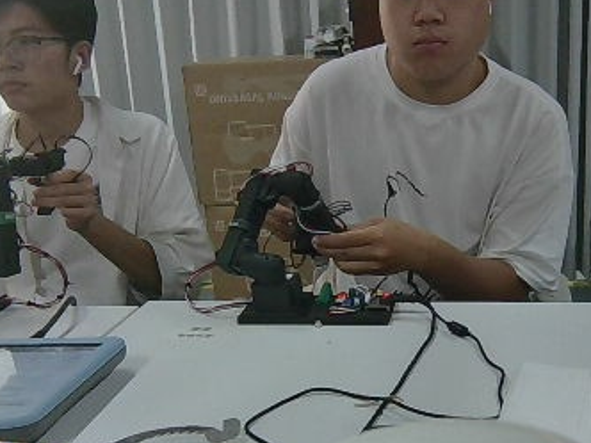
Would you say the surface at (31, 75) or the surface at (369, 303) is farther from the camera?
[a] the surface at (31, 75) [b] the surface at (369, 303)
[a] the surface at (31, 75)
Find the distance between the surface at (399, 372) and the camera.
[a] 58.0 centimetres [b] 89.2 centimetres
[b] 89.2 centimetres
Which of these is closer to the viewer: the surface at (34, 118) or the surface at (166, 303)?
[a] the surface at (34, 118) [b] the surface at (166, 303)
[b] the surface at (166, 303)
